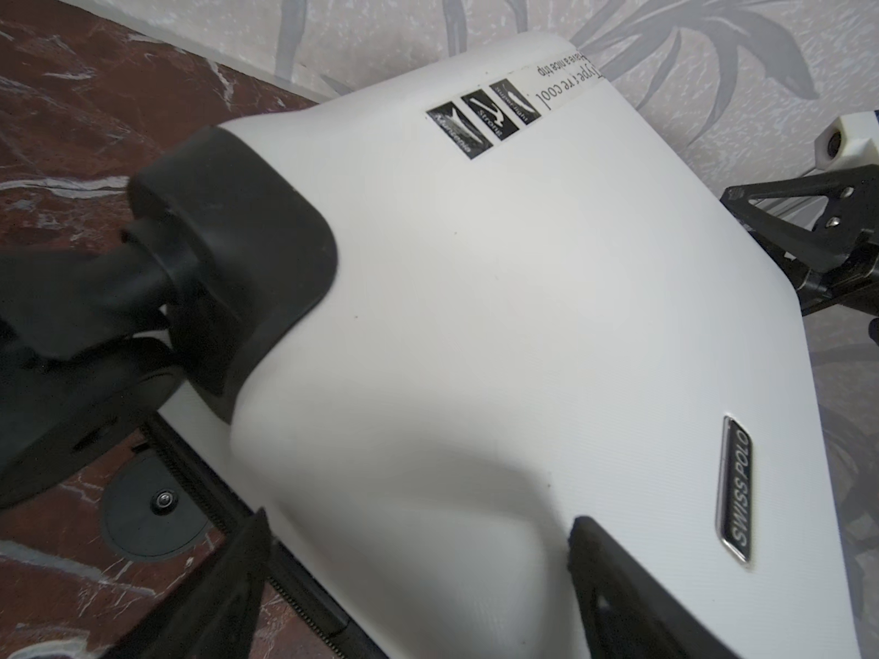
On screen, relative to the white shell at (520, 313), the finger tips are lower.
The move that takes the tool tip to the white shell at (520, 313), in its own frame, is 37 millimeters to the right, 34 millimeters up and 56 millimeters forward.
